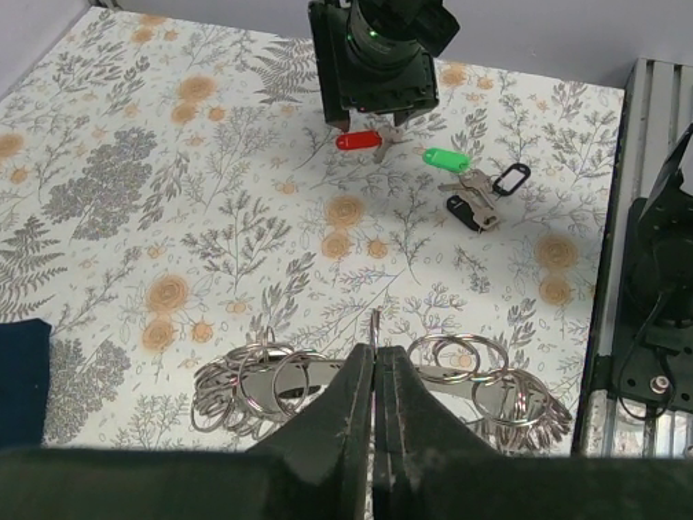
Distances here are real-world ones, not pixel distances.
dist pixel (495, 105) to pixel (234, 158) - 290 millimetres
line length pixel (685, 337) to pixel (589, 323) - 74 millimetres
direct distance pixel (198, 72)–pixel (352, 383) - 642 millimetres
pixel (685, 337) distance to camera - 406 millimetres
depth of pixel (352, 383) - 109 millimetres
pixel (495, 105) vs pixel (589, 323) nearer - pixel (589, 323)
